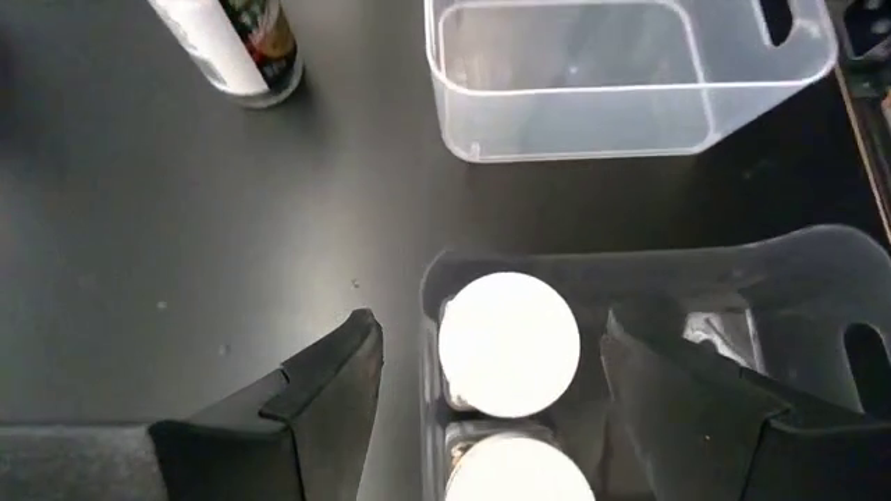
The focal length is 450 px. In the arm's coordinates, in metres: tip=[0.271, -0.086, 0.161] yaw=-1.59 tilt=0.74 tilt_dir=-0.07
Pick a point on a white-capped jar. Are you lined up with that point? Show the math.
White-capped jar: pixel (508, 343)
Going straight down, the gripper lands at: (478, 358)
Offset right in the image ≈ 0.010 m
Offset up in the image ≈ 0.005 m
Image right, in the arm's axes = (cos(yaw), sin(yaw)) = (cos(-1.59), sin(-1.59)) = (-0.019, -1.000)
Image up, in the arm's axes = (-sin(yaw), cos(yaw)) = (1.000, -0.019)
Move = offset right · image right + offset up · image up = 0.010 · (-0.019, -1.000) + 0.005 · (1.000, -0.019) = (0.005, -0.010) m
Target = tip + move = (0.271, -0.086) + (0.005, -0.010) = (0.276, -0.096) m
Distance to move = √(0.005² + (-0.010)²) = 0.011 m
Lined up (within 0.02 m)? 0.011 < 0.02, so yes
